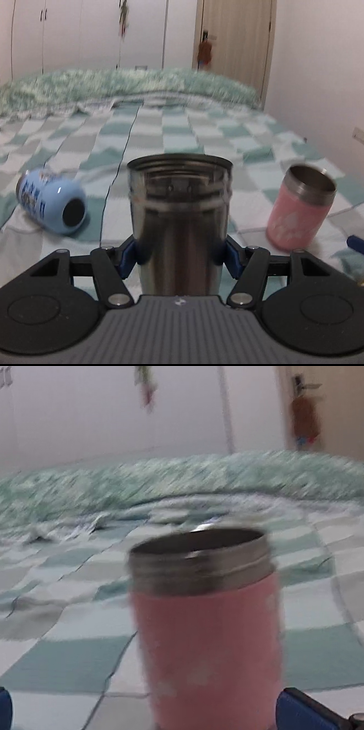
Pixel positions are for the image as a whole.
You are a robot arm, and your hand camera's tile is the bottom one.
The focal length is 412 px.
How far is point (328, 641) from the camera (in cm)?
31.3
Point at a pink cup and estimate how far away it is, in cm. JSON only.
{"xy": [209, 637], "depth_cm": 19.3}
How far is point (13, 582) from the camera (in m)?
0.670
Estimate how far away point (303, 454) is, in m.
1.117
